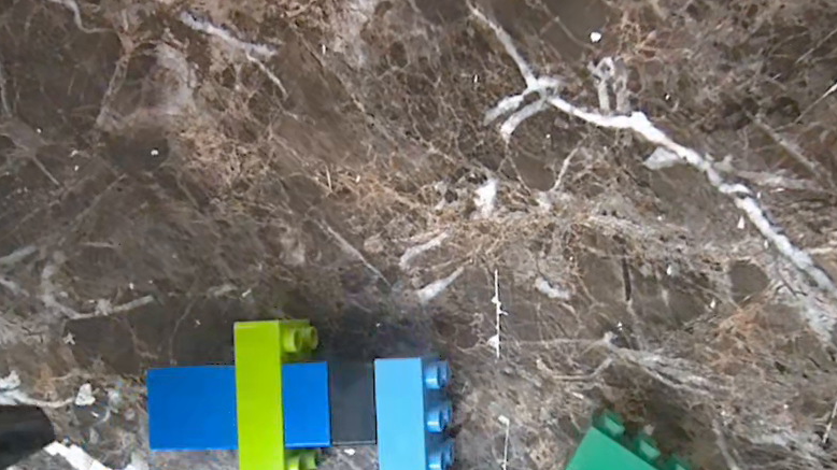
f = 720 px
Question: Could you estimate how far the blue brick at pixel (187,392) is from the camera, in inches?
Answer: It's about 11.7 inches away.

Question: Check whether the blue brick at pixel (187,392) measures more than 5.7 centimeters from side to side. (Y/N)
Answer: N.

